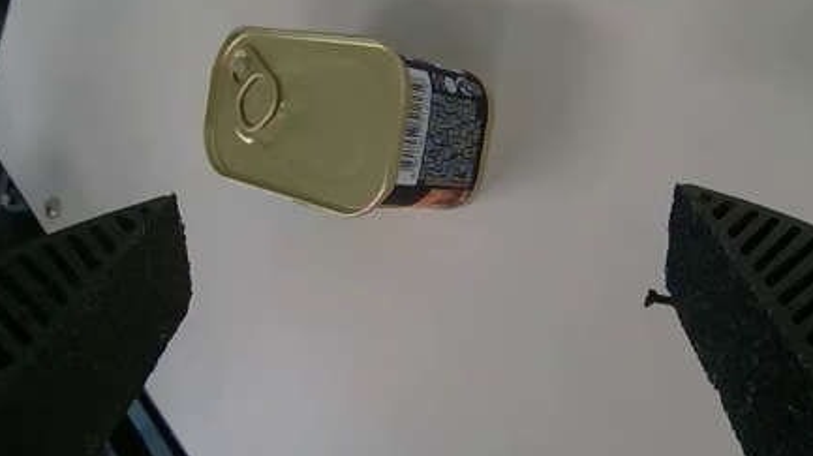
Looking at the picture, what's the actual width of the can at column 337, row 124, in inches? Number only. 2.2
